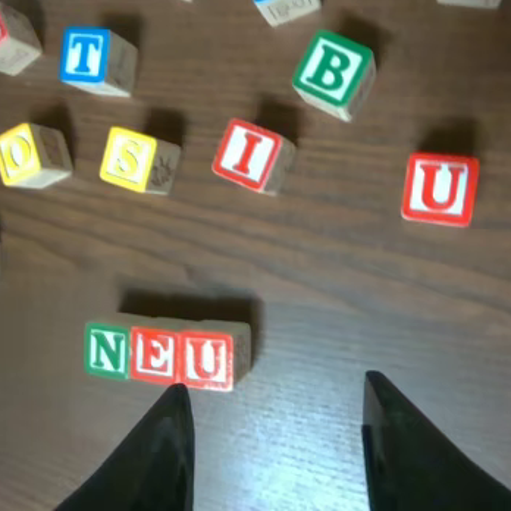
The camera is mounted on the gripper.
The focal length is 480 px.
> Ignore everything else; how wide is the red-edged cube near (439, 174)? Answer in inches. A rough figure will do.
1
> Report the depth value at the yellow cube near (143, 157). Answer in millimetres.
257
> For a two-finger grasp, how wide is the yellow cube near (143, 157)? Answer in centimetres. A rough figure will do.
4
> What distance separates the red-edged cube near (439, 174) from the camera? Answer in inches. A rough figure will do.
8
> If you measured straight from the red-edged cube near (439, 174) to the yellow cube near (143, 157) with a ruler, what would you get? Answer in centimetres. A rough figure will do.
15
